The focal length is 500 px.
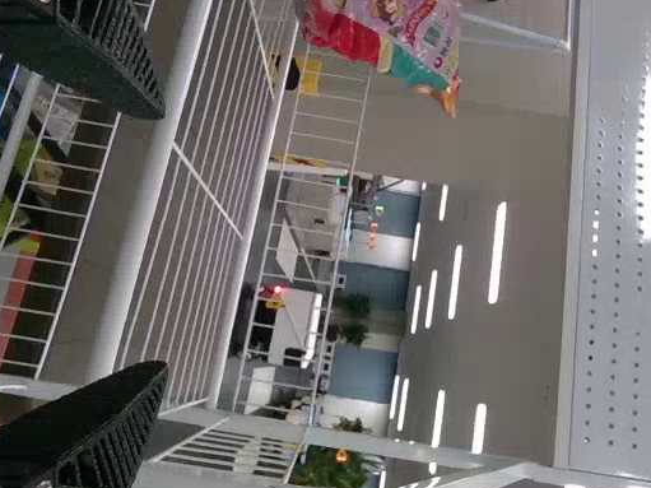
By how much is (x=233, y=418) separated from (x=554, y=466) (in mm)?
315

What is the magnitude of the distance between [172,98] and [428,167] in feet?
6.648

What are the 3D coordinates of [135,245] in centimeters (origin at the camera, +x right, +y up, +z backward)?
(-10.1, -0.1, -27.6)

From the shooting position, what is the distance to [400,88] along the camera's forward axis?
1681mm

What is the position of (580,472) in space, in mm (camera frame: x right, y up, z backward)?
(249, -224, -474)

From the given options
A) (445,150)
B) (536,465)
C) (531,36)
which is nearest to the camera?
(536,465)

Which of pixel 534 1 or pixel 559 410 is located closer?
pixel 559 410

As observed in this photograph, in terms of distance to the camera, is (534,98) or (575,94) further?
(534,98)

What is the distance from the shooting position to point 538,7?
1749 mm

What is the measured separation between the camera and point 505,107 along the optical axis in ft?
5.427

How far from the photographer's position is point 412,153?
6.978 feet

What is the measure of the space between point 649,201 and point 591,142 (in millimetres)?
93

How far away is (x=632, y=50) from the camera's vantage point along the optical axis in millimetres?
578

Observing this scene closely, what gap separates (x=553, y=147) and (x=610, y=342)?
5.002 ft

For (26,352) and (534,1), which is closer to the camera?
(26,352)

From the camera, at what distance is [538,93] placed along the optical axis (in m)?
1.660

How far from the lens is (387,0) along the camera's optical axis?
475mm

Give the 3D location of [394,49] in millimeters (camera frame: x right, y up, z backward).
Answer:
(68, 192, -487)

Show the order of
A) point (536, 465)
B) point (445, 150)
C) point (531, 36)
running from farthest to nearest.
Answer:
point (445, 150), point (531, 36), point (536, 465)

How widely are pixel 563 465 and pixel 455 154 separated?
172.2 cm

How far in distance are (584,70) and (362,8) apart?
0.291 metres

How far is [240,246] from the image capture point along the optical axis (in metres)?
0.528

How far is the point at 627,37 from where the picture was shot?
58.1 cm
